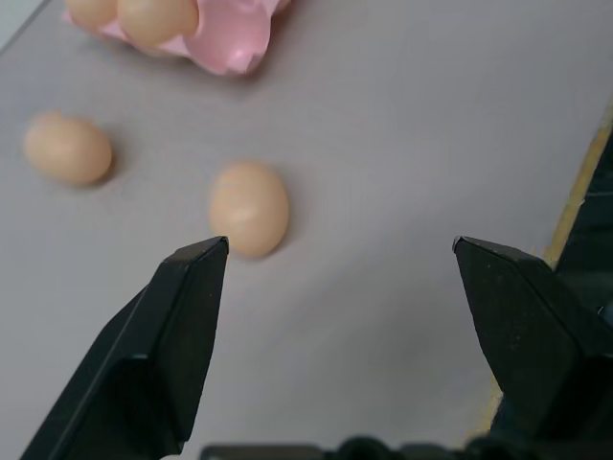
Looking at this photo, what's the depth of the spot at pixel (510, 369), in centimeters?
7.7
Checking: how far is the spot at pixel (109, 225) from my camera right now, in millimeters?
213
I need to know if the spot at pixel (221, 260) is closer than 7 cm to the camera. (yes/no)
No
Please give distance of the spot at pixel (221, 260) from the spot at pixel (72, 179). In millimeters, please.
161
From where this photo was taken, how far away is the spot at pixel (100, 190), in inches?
8.7
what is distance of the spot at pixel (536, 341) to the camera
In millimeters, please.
68
